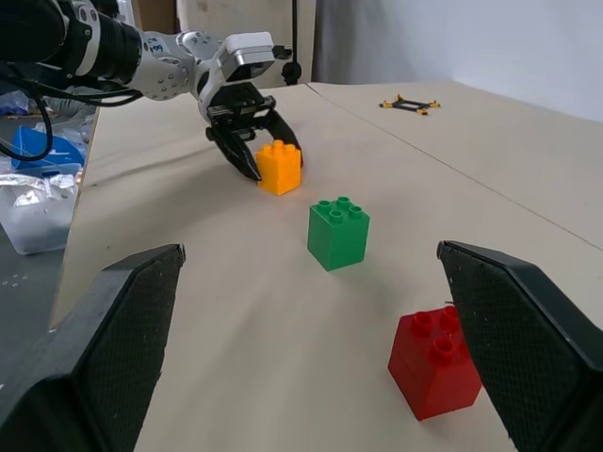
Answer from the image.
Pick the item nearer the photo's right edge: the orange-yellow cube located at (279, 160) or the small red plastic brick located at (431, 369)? the small red plastic brick
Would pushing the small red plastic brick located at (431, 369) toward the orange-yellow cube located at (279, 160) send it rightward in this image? no
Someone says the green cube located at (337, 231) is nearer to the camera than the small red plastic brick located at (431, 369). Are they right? no
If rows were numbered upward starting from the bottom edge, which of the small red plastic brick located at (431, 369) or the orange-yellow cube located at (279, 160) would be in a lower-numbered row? the small red plastic brick
